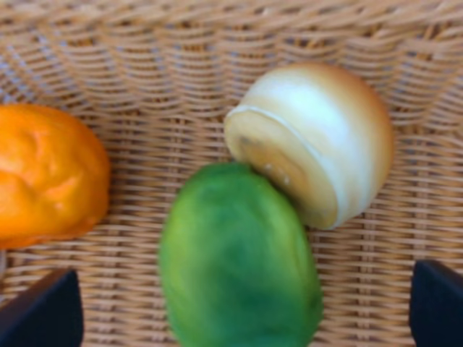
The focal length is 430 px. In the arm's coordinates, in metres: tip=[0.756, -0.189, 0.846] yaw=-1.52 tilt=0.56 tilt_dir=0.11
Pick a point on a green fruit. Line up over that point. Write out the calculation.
Green fruit: pixel (239, 267)
Going straight down, the gripper lands at: (247, 279)
Offset right in the picture: about -0.003 m
Offset up in the picture: about 0.004 m
Picture right, in the arm's axes = (cos(yaw), sin(yaw)) = (cos(-1.52), sin(-1.52)) = (0.051, -0.999)
Picture up, in the arm's axes = (-sin(yaw), cos(yaw)) = (0.999, 0.051)
Move = offset right * picture right + offset up * picture up = -0.003 * (0.051, -0.999) + 0.004 * (0.999, 0.051) = (0.004, 0.003) m
New position = tip + move = (0.756, -0.189) + (0.004, 0.003) = (0.760, -0.186) m
Distance to move = sqrt(0.004^2 + 0.003^2) = 0.005 m
Lined up to begin with (within 0.02 m)? 0.005 < 0.02, so yes
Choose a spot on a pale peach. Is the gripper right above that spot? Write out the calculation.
Pale peach: pixel (318, 138)
Going straight down, the gripper lands at: (247, 279)
Offset right in the picture: about 0.027 m
Offset up in the picture: about 0.051 m
Picture right, in the arm's axes = (cos(yaw), sin(yaw)) = (cos(-1.52), sin(-1.52)) = (0.051, -0.999)
Picture up, in the arm's axes = (-sin(yaw), cos(yaw)) = (0.999, 0.051)
Move = offset right * picture right + offset up * picture up = 0.027 * (0.051, -0.999) + 0.051 * (0.999, 0.051) = (0.052, -0.024) m
New position = tip + move = (0.756, -0.189) + (0.052, -0.024) = (0.808, -0.213) m
Distance to move = sqrt(0.052^2 + (-0.024)^2) = 0.057 m
Lined up (within 0.02 m)? 0.057 >= 0.02, so no
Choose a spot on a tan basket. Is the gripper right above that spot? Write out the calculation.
Tan basket: pixel (145, 43)
Going straight down, the gripper lands at: (247, 279)
Offset right in the picture: about -0.043 m
Offset up in the picture: about 0.099 m
Picture right, in the arm's axes = (cos(yaw), sin(yaw)) = (cos(-1.52), sin(-1.52)) = (0.051, -0.999)
Picture up, in the arm's axes = (-sin(yaw), cos(yaw)) = (0.999, 0.051)
Move = offset right * picture right + offset up * picture up = -0.043 * (0.051, -0.999) + 0.099 * (0.999, 0.051) = (0.097, 0.048) m
New position = tip + move = (0.756, -0.189) + (0.097, 0.048) = (0.853, -0.141) m
Distance to move = sqrt(0.097^2 + 0.048^2) = 0.108 m
Lined up (within 0.02 m)? 0.108 >= 0.02, so no
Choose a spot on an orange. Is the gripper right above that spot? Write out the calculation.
Orange: pixel (47, 173)
Going straight down, the gripper lands at: (247, 279)
Offset right in the picture: about -0.074 m
Offset up in the picture: about 0.039 m
Picture right, in the arm's axes = (cos(yaw), sin(yaw)) = (cos(-1.52), sin(-1.52)) = (0.051, -0.999)
Picture up, in the arm's axes = (-sin(yaw), cos(yaw)) = (0.999, 0.051)
Move = offset right * picture right + offset up * picture up = -0.074 * (0.051, -0.999) + 0.039 * (0.999, 0.051) = (0.035, 0.076) m
New position = tip + move = (0.756, -0.189) + (0.035, 0.076) = (0.791, -0.113) m
Distance to move = sqrt(0.035^2 + 0.076^2) = 0.084 m
Lined up (within 0.02 m)? 0.084 >= 0.02, so no
